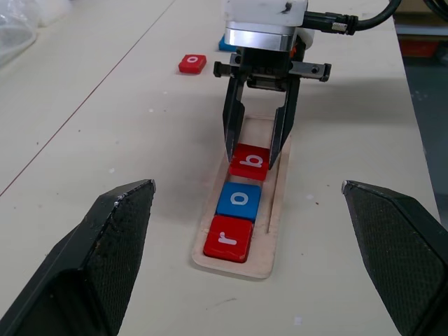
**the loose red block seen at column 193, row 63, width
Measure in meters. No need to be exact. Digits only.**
0.03

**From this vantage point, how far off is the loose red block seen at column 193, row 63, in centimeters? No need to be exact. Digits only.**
35

